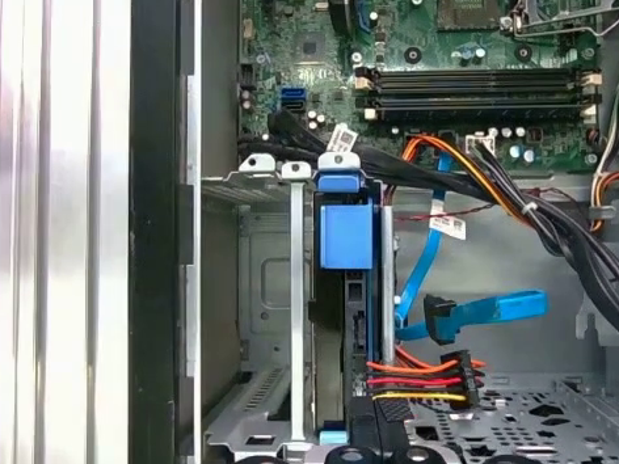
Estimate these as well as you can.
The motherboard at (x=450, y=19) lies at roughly 34.6 centimetres from the camera.
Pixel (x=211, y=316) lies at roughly 30.3 centimetres from the camera.
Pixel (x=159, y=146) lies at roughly 20.6 centimetres from the camera.
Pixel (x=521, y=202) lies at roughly 28.5 centimetres from the camera.
